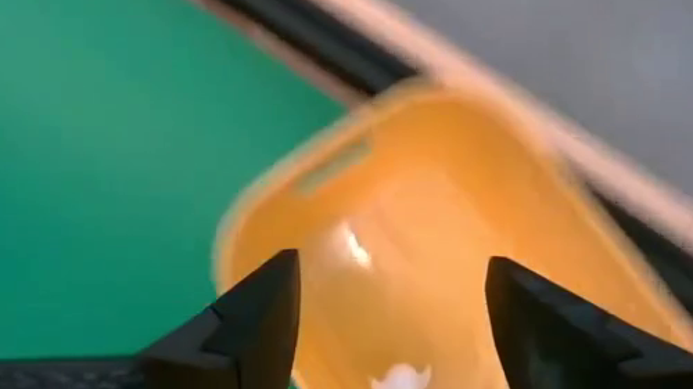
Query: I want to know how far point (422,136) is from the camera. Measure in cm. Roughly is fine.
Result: Measured from the camera, point (422,136) is 17 cm away.
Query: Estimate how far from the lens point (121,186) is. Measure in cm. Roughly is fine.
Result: Point (121,186) has a depth from the camera of 20 cm.
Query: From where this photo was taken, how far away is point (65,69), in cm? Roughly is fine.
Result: The depth of point (65,69) is 21 cm.
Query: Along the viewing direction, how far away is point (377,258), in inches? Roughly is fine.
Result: From the lens, point (377,258) is about 7 in away.
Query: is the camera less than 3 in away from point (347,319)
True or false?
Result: false
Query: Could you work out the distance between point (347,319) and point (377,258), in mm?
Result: The distance of point (347,319) from point (377,258) is about 27 mm.
